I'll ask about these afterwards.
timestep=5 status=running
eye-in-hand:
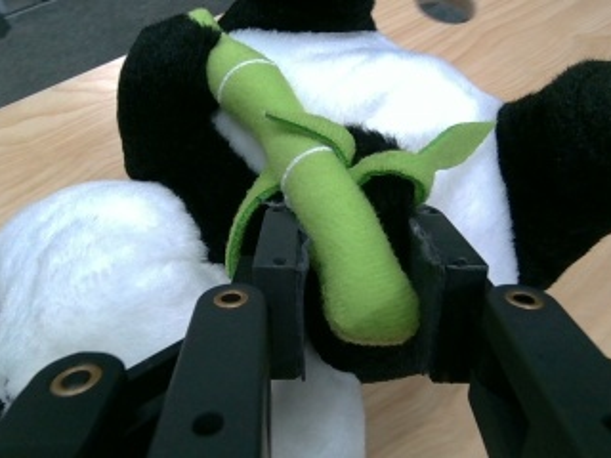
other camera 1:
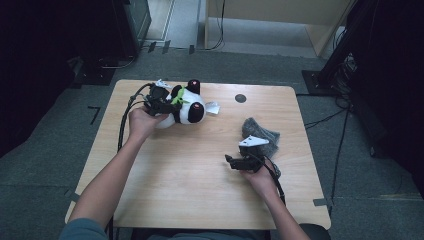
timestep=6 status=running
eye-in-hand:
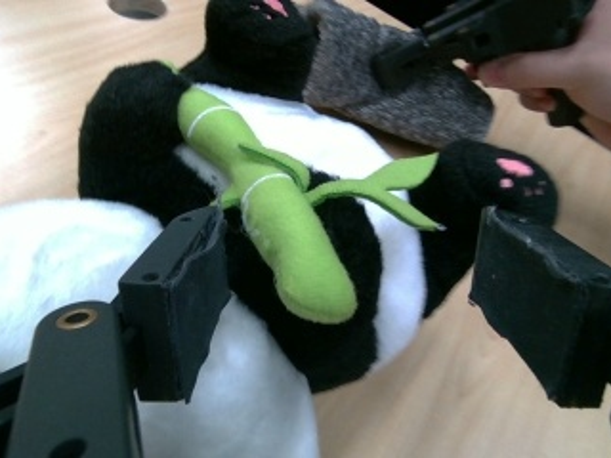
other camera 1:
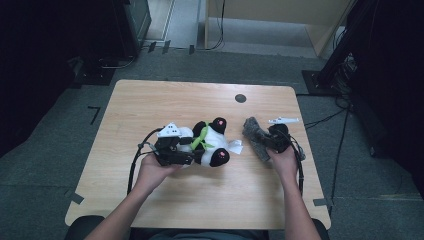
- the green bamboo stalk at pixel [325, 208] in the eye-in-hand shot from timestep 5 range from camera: 4 inches
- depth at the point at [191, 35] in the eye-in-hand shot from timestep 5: 5 inches
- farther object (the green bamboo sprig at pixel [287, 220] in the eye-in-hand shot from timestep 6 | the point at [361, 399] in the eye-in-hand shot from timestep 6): the point at [361, 399] in the eye-in-hand shot from timestep 6
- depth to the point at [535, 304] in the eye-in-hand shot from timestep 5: 3 inches
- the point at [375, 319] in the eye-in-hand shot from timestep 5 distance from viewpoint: 3 inches
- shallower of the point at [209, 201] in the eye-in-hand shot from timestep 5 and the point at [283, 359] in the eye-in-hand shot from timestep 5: the point at [283, 359] in the eye-in-hand shot from timestep 5
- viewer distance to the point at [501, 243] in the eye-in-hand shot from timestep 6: 4 inches
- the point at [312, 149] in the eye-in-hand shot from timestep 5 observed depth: 4 inches
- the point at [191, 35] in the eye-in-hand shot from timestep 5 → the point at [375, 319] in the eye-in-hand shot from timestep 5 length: 4 inches
